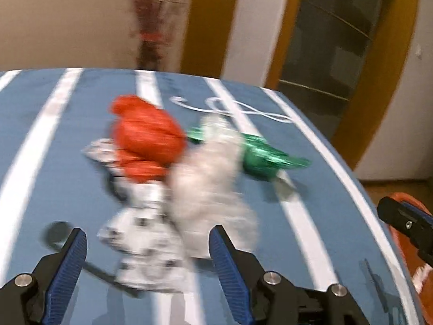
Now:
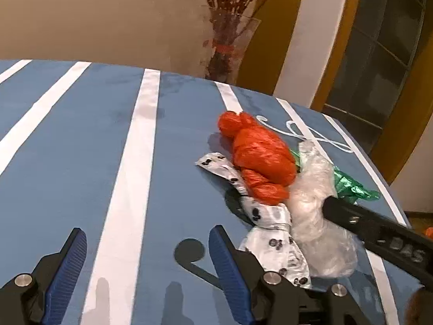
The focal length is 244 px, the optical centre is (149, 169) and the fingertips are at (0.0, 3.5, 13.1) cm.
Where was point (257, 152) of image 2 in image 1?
[127, 131]
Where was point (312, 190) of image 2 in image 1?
[199, 163]
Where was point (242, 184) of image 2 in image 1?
[120, 165]
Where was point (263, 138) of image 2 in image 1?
[138, 116]
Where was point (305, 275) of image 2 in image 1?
[180, 257]
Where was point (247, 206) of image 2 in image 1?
[118, 186]
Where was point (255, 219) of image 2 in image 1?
[124, 199]
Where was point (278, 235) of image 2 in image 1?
[144, 214]
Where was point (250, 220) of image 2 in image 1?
[120, 200]
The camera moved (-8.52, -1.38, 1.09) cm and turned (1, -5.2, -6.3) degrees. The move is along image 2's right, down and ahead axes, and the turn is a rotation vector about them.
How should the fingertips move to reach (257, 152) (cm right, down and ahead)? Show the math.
Match in image 1: (127, 131)
Lens distortion: too large to triangulate
Estimated depth ≈ 18.8 cm
Right of the camera ≈ 9.0 cm
Down from the camera ≈ -1.4 cm
Offset = (right, down, depth) - fingertips = (9.0, -1.4, 18.8) - (0.0, 3.5, 13.1) = (9.0, -4.9, 5.7) cm
Between the fingers? no
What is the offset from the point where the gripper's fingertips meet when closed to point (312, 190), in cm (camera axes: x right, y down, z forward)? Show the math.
Match in image 1: (199, 163)
Lens distortion: too large to triangulate
Estimated depth ≈ 17.3 cm
Right of the camera ≈ 13.8 cm
Down from the camera ≈ 1.8 cm
Offset = (right, down, depth) - fingertips = (13.8, 1.8, 17.3) - (0.0, 3.5, 13.1) = (13.8, -1.7, 4.2) cm
Between the fingers? no
